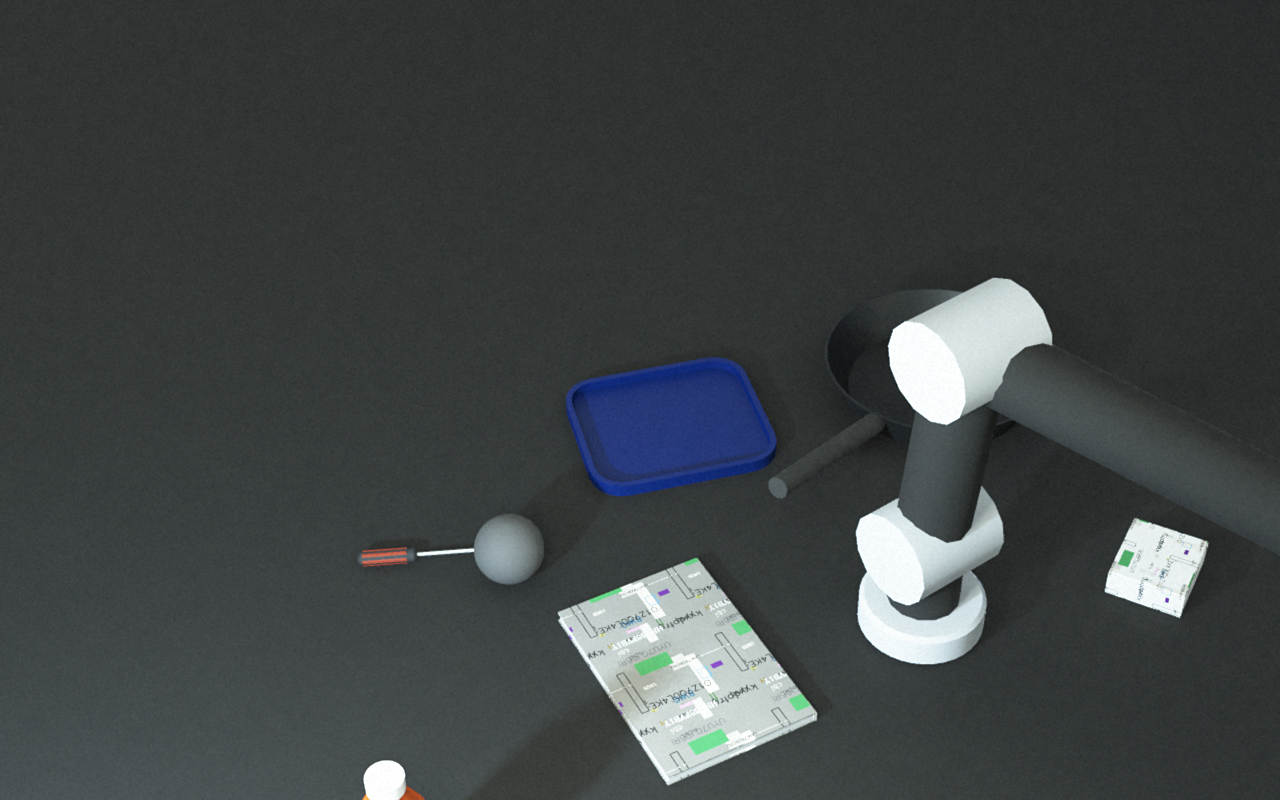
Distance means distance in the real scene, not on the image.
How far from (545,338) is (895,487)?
17.29 inches

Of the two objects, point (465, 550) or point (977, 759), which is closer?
point (977, 759)

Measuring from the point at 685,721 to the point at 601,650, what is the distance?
112mm

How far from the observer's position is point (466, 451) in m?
1.870

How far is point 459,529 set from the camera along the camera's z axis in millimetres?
1782

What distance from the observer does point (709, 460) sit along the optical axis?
1.847 meters

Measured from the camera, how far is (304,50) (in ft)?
8.238

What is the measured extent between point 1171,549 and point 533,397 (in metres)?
0.671

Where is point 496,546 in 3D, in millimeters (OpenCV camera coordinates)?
(-133, 136, 1681)

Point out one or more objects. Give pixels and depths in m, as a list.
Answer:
- screwdriver (398, 555): 1.739 m
- ball (509, 549): 1.680 m

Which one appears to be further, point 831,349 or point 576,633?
point 831,349

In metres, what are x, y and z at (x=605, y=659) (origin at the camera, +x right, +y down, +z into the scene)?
(-0.031, 0.234, 1.635)

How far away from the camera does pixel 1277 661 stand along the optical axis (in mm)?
1631

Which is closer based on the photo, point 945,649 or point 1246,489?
point 1246,489

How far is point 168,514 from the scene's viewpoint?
180.7cm

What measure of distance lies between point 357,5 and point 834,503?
121.0cm

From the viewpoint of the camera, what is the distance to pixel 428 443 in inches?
74.03

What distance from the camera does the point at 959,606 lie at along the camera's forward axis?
164.3cm
